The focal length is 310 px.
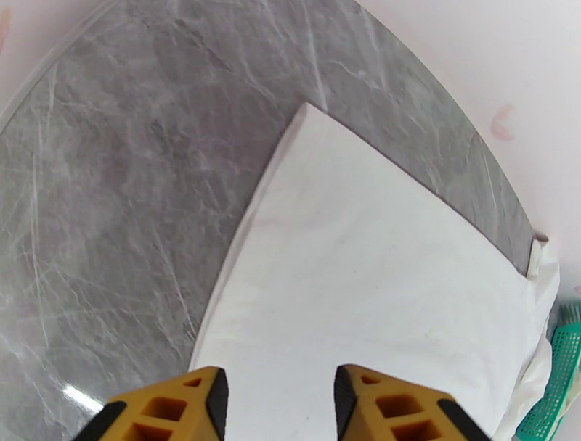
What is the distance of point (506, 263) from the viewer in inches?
12.50

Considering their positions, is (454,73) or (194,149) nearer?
(194,149)

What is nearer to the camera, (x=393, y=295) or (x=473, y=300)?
(x=393, y=295)

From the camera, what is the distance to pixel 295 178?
7.97 inches

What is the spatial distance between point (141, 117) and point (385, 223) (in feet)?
0.627

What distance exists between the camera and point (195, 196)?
0.177 meters

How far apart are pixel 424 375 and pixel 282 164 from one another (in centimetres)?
23.7

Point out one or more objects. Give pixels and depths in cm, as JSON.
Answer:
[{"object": "white shirt", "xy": [378, 275], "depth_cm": 22.5}, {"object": "grey marble table", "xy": [130, 181], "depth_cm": 16.2}]

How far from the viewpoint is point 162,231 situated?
16.8 centimetres

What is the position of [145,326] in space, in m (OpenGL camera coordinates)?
(-0.081, -0.058, -0.161)

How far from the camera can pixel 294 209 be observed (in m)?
0.201

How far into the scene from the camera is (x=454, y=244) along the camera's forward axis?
0.875 feet

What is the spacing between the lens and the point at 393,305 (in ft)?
0.757

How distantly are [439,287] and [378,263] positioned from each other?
84 millimetres

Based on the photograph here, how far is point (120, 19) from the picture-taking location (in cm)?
15.6

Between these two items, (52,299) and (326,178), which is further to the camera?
(326,178)

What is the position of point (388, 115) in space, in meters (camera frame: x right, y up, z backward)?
(0.092, 0.097, -0.240)

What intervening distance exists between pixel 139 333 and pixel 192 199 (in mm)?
87
